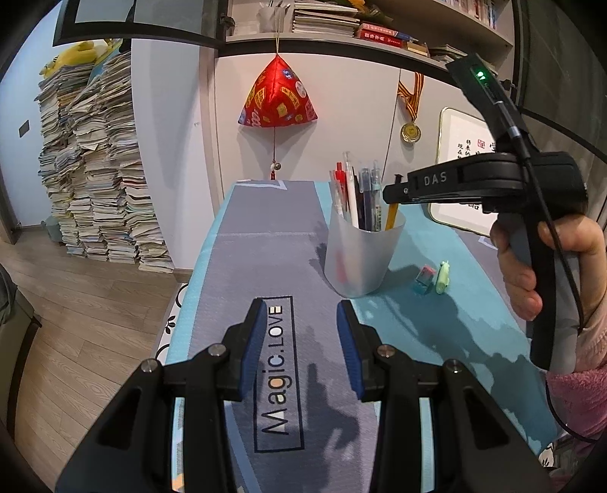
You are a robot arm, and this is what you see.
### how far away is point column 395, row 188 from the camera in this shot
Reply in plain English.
The distance between the lens and point column 395, row 188 is 7.7 inches.

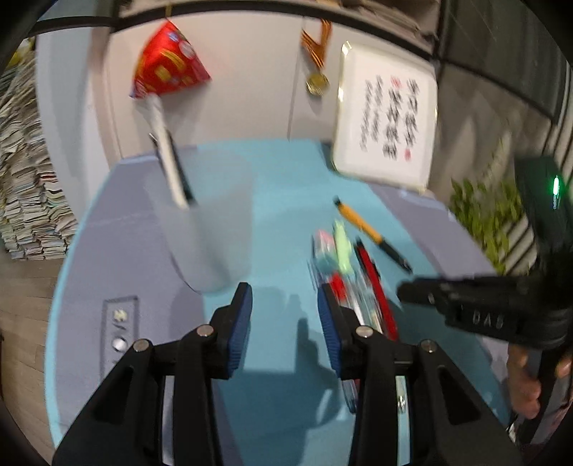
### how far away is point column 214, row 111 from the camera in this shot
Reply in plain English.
The distance between the lens and point column 214, row 111 is 19.8 inches.

